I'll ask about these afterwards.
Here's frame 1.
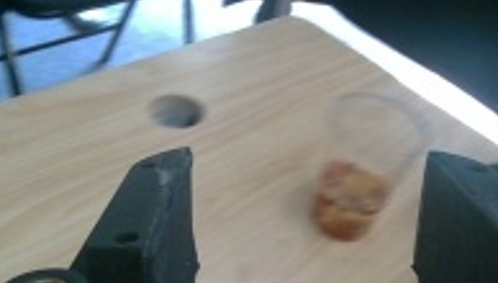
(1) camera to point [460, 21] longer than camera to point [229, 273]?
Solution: Yep.
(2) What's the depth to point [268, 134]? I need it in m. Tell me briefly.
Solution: 0.500 m from the camera.
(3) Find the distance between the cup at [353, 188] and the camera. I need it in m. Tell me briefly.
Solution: Approximately 0.388 m.
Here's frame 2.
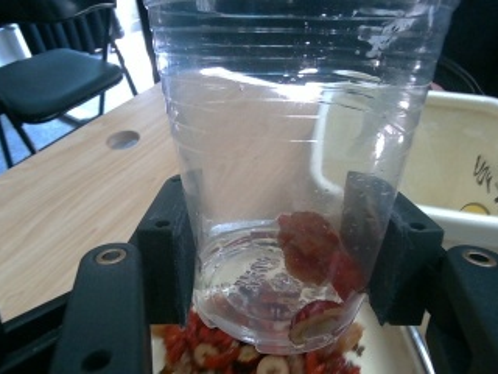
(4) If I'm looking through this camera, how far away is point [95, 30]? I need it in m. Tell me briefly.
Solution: 2.176 m or so.
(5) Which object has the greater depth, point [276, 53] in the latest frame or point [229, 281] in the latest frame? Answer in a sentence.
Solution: Point [229, 281] in the latest frame is the farther one.
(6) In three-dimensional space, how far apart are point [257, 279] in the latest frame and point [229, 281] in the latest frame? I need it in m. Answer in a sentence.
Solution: I get 0.007 m.
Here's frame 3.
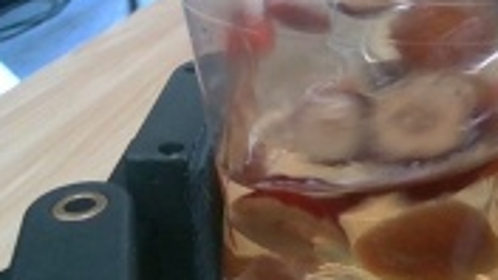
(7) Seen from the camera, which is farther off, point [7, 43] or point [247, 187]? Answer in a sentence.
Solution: Point [7, 43] is farther.
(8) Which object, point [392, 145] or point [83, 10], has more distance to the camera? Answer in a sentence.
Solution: Point [83, 10] is farther.
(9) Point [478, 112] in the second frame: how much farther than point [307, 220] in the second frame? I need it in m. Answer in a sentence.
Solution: Point [478, 112] in the second frame is farther by 0.225 m.
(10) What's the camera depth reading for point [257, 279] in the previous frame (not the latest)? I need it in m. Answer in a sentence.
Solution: It's 0.083 m away.
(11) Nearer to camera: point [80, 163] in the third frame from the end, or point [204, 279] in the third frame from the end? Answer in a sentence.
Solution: It looks like point [204, 279] in the third frame from the end is nearer.
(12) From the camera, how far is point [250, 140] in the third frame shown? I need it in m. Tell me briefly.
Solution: 0.079 m.
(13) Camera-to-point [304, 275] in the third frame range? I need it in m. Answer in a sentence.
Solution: I'd say 0.086 m.
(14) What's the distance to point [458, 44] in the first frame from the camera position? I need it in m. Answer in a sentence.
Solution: I'd say 1.425 m.
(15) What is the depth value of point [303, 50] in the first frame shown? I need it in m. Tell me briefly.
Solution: Around 0.626 m.
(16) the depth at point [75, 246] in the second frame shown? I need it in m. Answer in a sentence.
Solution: The camera is 0.359 m from point [75, 246] in the second frame shown.
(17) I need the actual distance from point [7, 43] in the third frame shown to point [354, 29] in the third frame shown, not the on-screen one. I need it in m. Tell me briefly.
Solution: Roughly 2.021 m in a straight line.
